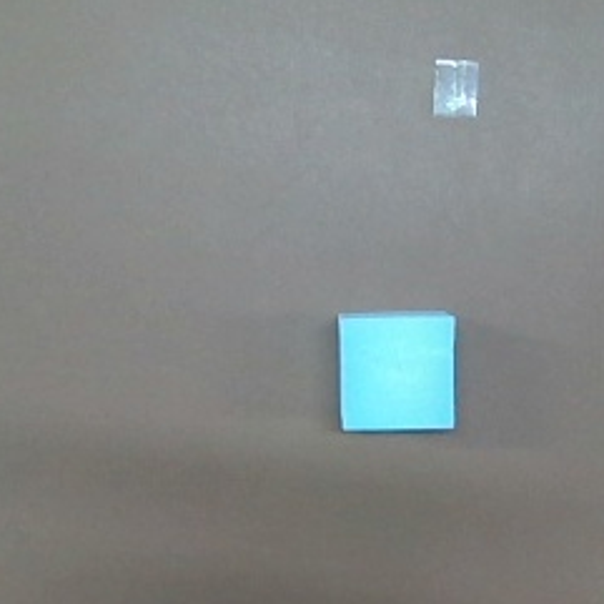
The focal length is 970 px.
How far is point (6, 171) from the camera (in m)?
0.551
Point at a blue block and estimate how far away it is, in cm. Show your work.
Pixel: (397, 369)
Edges: (397, 314), (397, 432)
Size in pixels = 432 - 314 = 118 px
True size ≈ 6.3 cm
Distance from the camera = focal length × true size / size in pixels = 970 × 6.3 / 118 = 51.8 cm
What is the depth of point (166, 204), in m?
0.555
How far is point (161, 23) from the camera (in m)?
0.536
